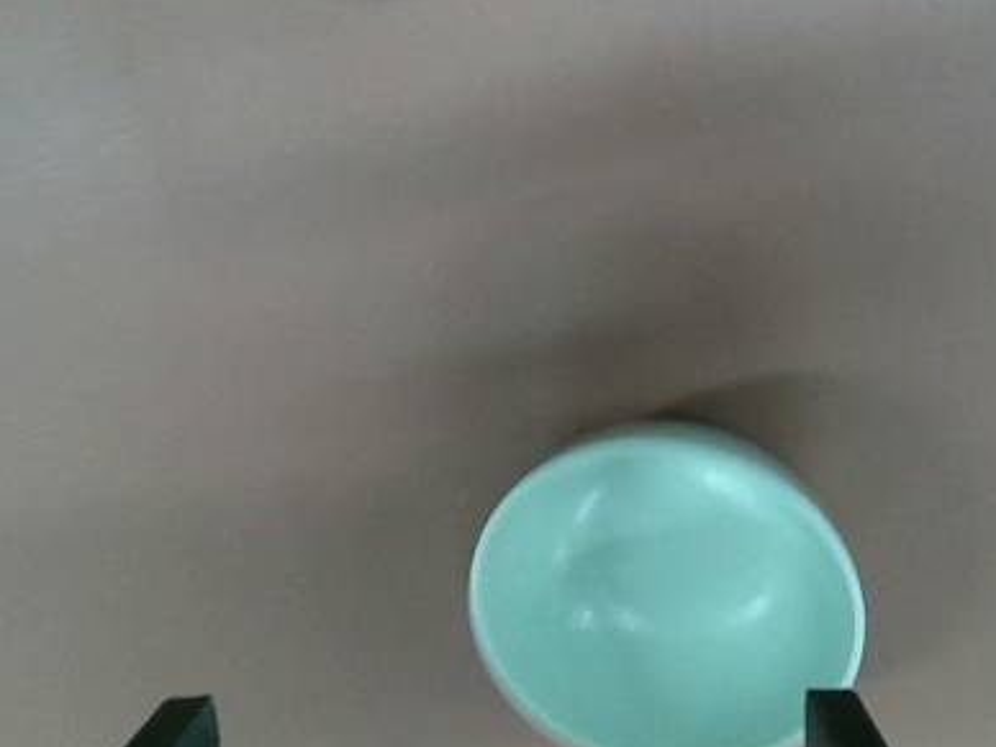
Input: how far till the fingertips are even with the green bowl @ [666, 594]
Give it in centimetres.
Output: The green bowl @ [666, 594]: 21.7 cm.
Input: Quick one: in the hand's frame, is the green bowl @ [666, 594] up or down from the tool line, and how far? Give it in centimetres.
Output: Move 6.2 cm down.
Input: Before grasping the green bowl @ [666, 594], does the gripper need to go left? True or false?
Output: false
